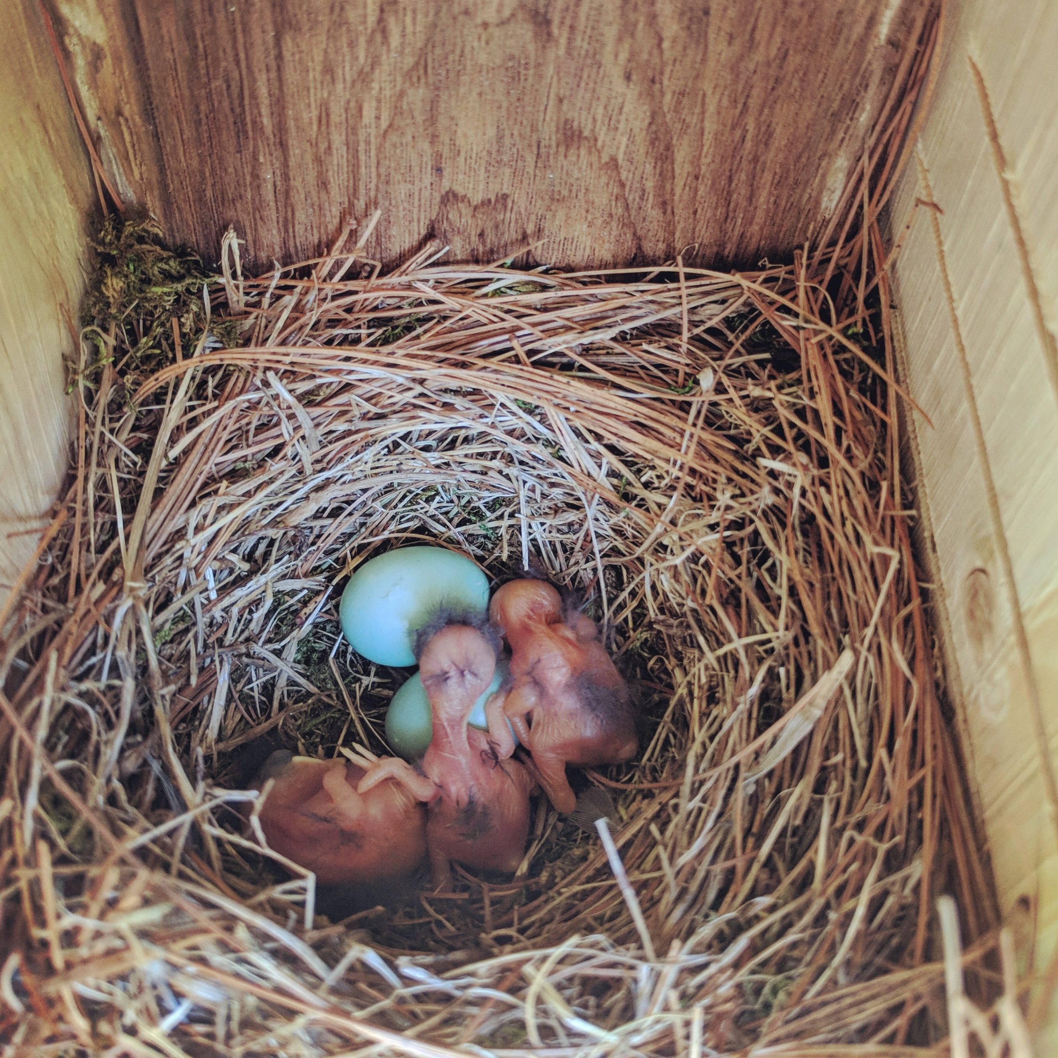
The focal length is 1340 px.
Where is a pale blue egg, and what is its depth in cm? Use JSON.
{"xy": [407, 599], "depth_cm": 17.8}
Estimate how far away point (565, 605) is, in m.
0.188
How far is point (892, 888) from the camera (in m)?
0.140
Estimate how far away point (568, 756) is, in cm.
17.8
